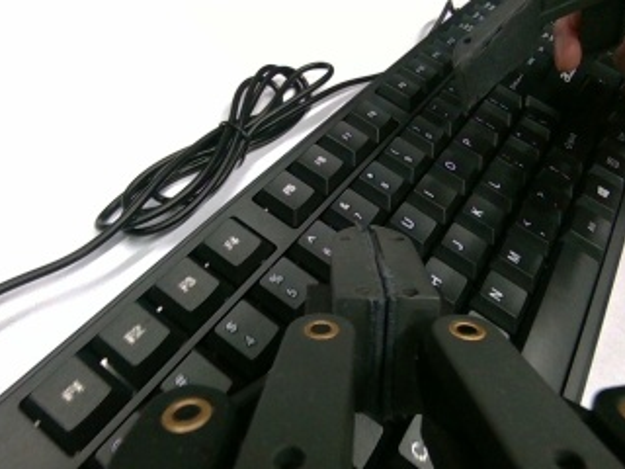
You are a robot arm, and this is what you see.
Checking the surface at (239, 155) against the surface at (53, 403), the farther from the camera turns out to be the surface at (239, 155).
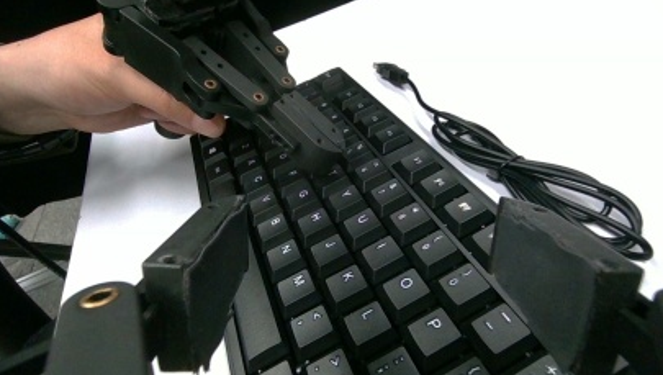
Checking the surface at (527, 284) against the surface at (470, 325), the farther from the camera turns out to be the surface at (470, 325).
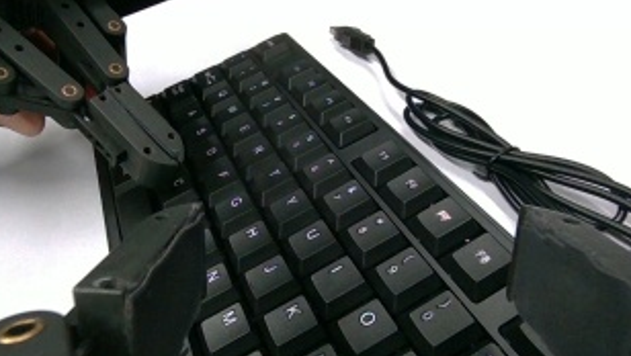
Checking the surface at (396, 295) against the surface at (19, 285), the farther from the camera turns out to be the surface at (19, 285).
